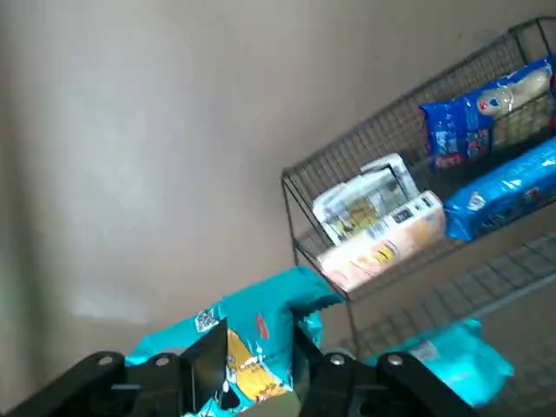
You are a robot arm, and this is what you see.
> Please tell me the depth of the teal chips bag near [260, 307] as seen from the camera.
The depth is 5.6 in.
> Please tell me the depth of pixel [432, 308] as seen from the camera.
The depth is 24.7 in.
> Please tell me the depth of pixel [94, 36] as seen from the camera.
The depth is 21.3 in.
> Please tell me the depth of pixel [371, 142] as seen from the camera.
The depth is 21.6 in.
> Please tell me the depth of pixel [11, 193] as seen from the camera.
The depth is 25.1 in.
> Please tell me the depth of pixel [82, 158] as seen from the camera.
The depth is 23.8 in.
